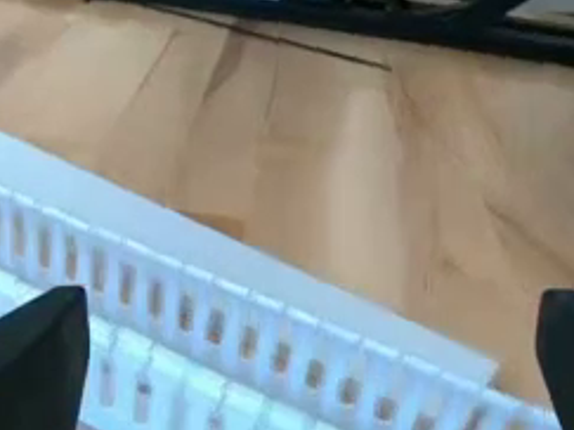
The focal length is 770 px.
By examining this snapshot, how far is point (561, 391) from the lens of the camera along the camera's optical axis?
10.3cm

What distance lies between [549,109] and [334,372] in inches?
12.35

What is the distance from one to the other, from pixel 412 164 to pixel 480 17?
251 millimetres

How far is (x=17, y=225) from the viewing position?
11.25 inches

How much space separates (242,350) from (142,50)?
0.291 m

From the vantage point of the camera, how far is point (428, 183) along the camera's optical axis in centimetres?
41.0

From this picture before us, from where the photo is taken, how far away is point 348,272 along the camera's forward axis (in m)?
0.336

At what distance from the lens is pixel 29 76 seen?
451mm

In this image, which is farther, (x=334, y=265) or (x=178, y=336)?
(x=334, y=265)

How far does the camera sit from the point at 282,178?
1.296 ft

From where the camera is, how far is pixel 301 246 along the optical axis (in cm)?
34.8

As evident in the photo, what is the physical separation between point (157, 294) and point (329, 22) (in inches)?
15.04

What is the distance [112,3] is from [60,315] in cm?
51.4

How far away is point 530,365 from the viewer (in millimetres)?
308

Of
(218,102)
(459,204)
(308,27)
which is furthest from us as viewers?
(308,27)

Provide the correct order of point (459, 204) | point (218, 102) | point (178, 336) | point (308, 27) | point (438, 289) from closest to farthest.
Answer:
point (178, 336)
point (438, 289)
point (459, 204)
point (218, 102)
point (308, 27)

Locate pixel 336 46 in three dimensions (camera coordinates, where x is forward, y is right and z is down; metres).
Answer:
(0.552, 0.035, -0.122)

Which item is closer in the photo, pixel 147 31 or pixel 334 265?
pixel 334 265

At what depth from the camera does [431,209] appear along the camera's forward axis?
1.283 ft

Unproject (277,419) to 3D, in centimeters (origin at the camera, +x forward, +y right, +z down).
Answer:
(22.4, -0.3, 5.9)

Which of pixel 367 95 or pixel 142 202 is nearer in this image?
pixel 142 202

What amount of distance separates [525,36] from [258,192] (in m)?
0.330

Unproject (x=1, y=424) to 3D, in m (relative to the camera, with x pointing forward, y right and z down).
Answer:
(0.076, -0.029, 0.021)
